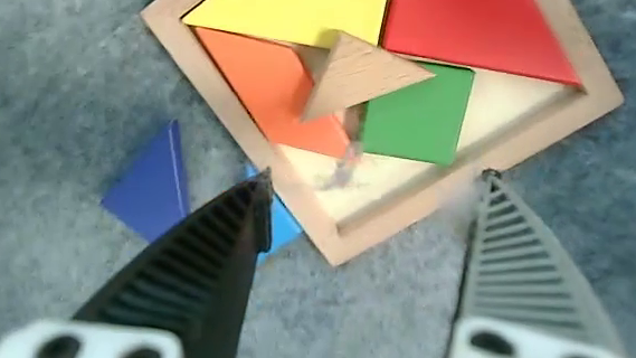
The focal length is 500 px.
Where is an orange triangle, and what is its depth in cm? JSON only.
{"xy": [264, 81], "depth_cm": 17.9}
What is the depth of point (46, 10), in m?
0.19
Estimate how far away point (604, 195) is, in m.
0.19
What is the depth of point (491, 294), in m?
0.08
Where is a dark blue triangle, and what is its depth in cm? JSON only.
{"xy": [153, 188], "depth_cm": 19.5}
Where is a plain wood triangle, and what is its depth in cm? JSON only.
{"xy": [359, 69], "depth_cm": 16.6}
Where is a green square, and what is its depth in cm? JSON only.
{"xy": [420, 113], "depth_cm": 17.6}
